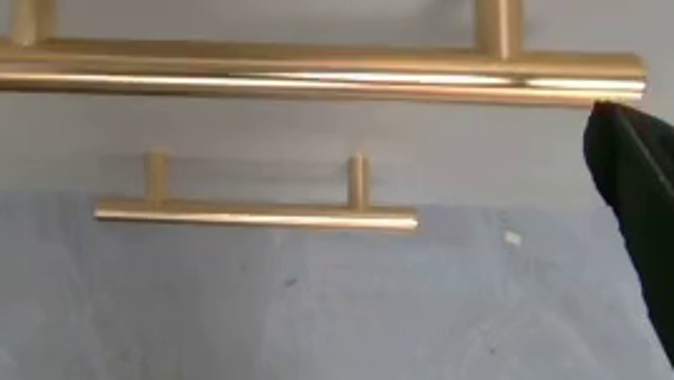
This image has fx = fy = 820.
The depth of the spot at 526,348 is 22in.
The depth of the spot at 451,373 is 22in.
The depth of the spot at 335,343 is 22in.
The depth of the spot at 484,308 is 22in.
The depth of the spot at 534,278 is 22in.
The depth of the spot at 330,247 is 22in.
